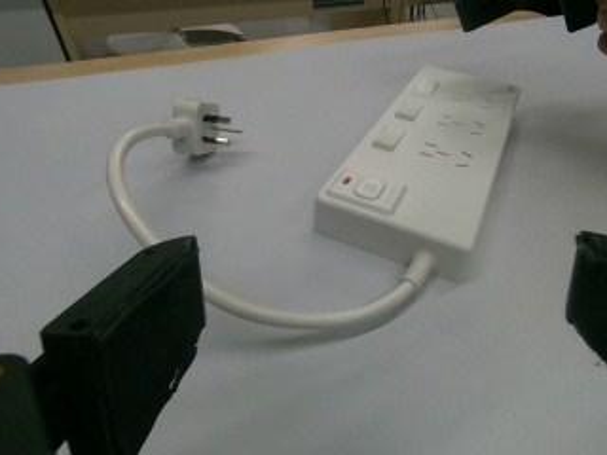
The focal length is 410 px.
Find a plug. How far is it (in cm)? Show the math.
Pixel: (198, 143)
Edges: (206, 103), (206, 154)
Span in pixels = 154 - 103 = 51 px
Physical span ≈ 3.3 cm
Distance from the camera = focal length × physical span / span in pixels = 410 × 3.3 / 51 = 26.5 cm
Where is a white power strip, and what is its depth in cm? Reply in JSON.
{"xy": [401, 201], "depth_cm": 22.3}
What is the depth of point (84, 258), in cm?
21.3
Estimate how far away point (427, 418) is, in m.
0.163
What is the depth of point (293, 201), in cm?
25.6
